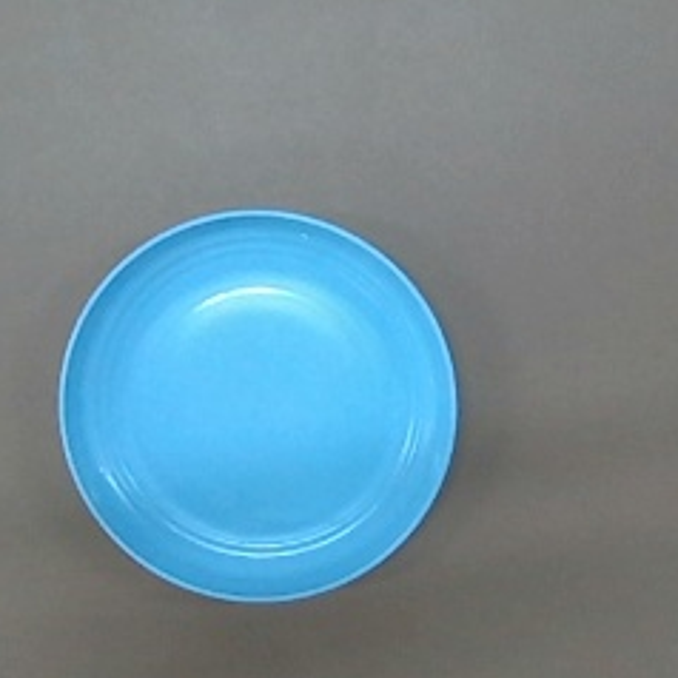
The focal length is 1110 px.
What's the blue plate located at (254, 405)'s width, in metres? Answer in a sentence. The width across the blue plate located at (254, 405) works out to 0.195 m.
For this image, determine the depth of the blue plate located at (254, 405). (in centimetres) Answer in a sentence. In camera coordinates, the blue plate located at (254, 405) has a depth of 56.6 cm.
